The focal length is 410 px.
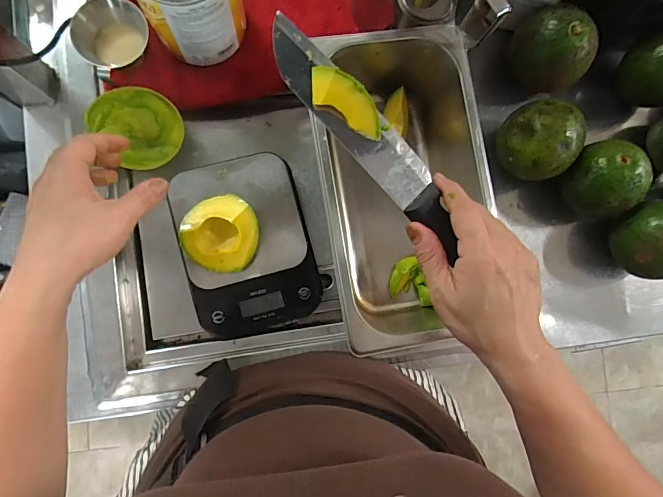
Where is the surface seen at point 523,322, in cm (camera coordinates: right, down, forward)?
(12.9, 5.0, 27.5)

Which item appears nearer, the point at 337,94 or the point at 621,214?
the point at 337,94

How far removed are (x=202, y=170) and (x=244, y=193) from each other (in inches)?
2.15

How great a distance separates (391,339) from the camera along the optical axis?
0.40m

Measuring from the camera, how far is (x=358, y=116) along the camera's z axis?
0.28m

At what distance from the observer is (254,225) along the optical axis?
425 millimetres

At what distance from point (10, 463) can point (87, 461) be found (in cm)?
115.7

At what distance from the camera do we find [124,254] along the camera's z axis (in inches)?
18.34

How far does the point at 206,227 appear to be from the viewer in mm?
424

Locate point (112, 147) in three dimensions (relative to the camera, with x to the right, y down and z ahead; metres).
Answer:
(-0.173, -0.080, 0.323)

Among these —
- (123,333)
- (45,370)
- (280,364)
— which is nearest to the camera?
(45,370)

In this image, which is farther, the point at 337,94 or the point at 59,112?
the point at 59,112

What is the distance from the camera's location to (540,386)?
27.1 centimetres

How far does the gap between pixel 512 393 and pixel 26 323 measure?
1.031ft

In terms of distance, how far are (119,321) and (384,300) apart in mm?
299

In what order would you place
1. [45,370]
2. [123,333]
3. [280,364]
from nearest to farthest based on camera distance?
[45,370] → [280,364] → [123,333]

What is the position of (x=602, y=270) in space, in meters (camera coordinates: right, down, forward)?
(0.336, 0.027, 0.506)

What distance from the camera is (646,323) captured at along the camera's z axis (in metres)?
0.51

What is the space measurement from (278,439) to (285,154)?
336mm

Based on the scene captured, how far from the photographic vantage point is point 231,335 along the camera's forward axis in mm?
465

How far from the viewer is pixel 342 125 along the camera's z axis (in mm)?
286

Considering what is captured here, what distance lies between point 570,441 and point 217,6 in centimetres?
45.6

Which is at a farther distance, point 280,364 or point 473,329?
point 280,364
